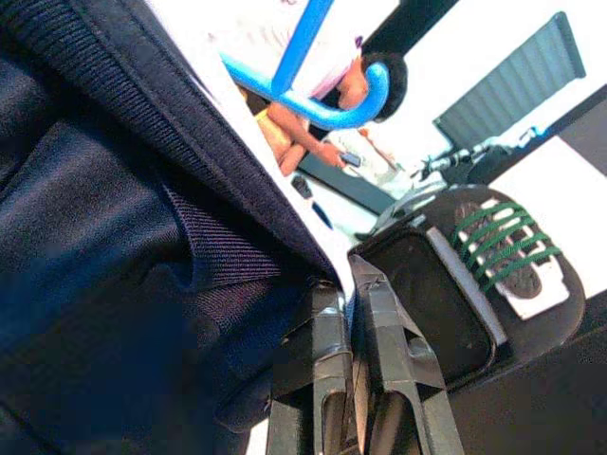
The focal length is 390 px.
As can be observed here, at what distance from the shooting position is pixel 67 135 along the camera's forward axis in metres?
0.084

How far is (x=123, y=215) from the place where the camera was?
91 millimetres

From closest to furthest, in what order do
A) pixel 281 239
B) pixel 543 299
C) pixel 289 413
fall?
pixel 289 413 → pixel 281 239 → pixel 543 299

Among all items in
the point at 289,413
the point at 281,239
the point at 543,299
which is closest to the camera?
the point at 289,413

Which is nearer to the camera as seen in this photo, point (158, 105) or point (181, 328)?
point (158, 105)

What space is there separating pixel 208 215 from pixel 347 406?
5.3cm

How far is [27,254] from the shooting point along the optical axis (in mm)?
92

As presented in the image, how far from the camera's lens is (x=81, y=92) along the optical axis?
74 millimetres

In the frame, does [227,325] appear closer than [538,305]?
Yes

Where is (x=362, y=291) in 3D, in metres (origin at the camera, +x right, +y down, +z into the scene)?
(0.013, 0.016, 0.085)

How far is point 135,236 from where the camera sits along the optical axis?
9.2cm

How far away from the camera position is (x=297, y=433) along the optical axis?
6.0cm

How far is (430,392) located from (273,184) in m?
0.048

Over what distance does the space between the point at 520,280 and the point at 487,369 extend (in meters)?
0.188

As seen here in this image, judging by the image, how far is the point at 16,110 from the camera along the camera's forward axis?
3.12 inches

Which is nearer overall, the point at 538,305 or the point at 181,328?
the point at 181,328

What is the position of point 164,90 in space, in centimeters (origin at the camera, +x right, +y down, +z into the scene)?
(-2.4, -2.3, 6.7)

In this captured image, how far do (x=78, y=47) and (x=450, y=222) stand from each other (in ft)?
3.005

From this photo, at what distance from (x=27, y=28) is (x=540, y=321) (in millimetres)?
864

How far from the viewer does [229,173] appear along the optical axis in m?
0.076

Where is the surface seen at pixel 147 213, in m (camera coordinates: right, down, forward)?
(-0.037, -0.001, 0.091)

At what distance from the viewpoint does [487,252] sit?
2.700ft

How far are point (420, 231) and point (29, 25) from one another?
856mm
